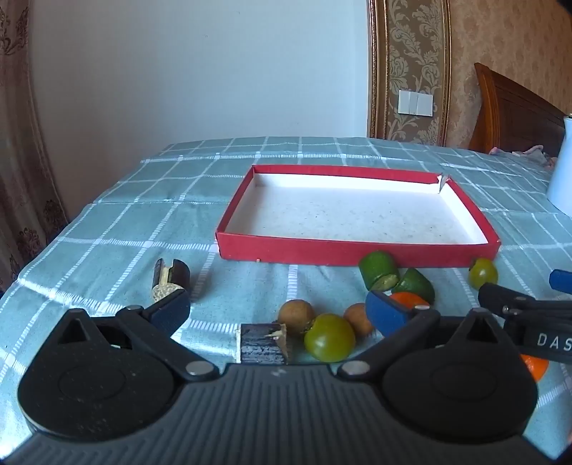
Is distance camera to the point at (364, 108) smaller than 2100 millimetres? Yes or no?
Answer:
yes
Is distance camera to the point at (255, 65) smaller than 2000 millimetres? Yes or no?
Answer:
yes
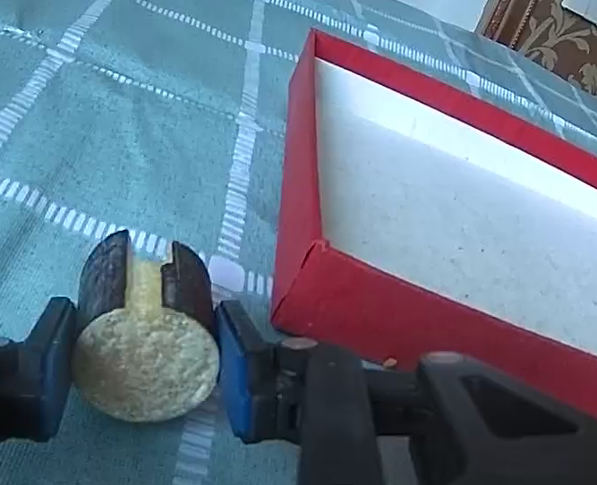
Is distance camera to the point at (314, 323) smaller than 300 millimetres? Yes or no?
Answer:
yes
Is distance camera to the point at (7, 2) smaller than 500 millimetres? Yes or no?
Answer:
yes
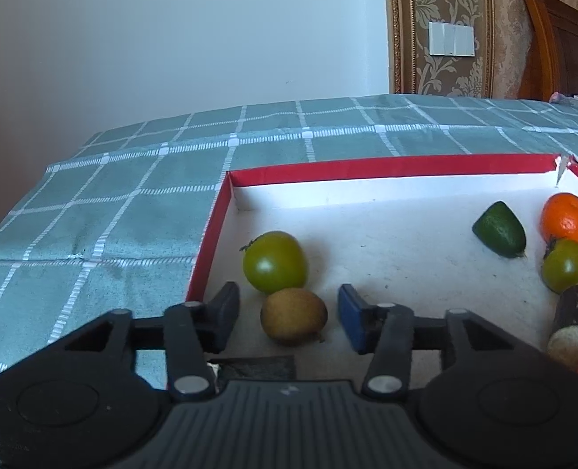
Is distance camera to the point at (185, 268) smaller than 100 millimetres? Yes or no?
Answer:
no
Is distance camera to the point at (235, 213) smaller than 160 millimetres? Yes or no?
Answer:
no
